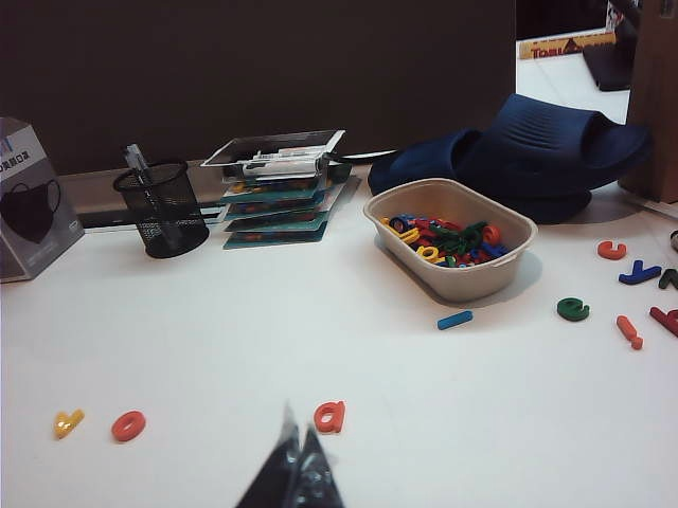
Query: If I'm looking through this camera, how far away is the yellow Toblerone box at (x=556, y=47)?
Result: Roughly 1.080 m.
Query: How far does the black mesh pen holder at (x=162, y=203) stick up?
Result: I'd say 0.096 m.
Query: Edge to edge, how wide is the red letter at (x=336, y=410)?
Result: Approximately 0.022 m.
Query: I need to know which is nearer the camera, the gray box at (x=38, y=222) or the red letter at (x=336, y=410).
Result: The red letter is the nearer one.
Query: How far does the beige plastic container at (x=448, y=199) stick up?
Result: I'd say 0.044 m.
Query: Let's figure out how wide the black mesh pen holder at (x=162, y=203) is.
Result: Best guess: 0.077 m.
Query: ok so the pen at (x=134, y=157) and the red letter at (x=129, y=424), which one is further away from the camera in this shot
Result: The pen, it's more distant.
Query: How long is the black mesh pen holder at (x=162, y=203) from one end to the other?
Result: Maybe 0.117 m.
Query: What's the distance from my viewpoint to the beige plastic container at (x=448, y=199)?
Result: Its depth is about 0.543 m.
